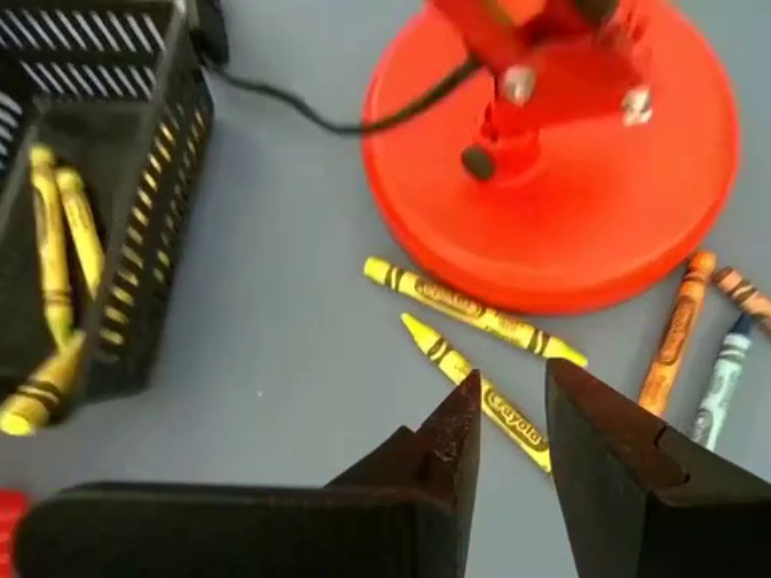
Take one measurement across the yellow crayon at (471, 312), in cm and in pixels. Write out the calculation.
Actual size ≈ 9.3 cm
Opposite edges: (364, 264), (587, 364)
Apparent size = √((587 - 364)² + (364 - 264)²) = 244 px
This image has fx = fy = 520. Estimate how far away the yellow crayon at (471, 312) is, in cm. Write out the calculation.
Depth = focal length × actual size / apparent size = 520 × 9.3 / 244 = 19.8 cm
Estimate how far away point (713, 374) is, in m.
0.189
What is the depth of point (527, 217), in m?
0.186
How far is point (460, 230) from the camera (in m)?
0.186
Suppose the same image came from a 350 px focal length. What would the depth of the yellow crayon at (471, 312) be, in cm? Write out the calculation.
Depth = focal length × actual size / apparent size = 350 × 9.3 / 244 = 13.3 cm
